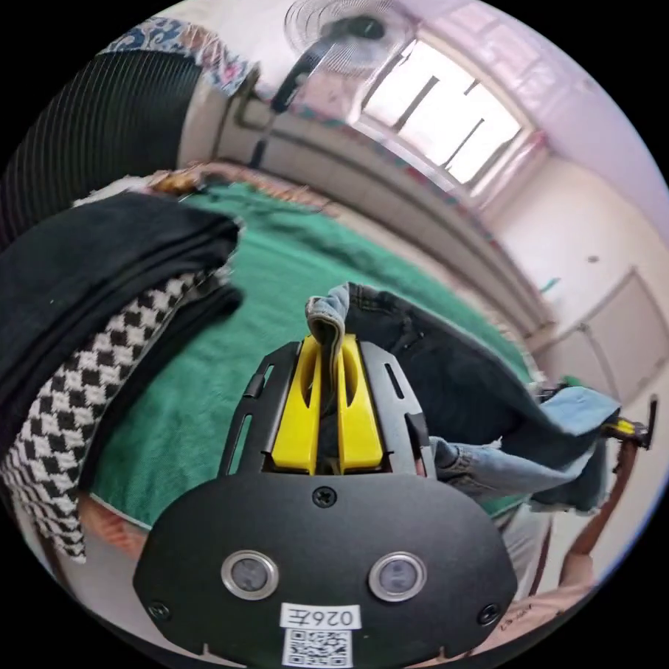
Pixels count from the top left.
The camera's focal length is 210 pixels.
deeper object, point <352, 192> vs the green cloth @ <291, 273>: point <352, 192>
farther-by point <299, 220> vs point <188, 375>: 50.9 cm
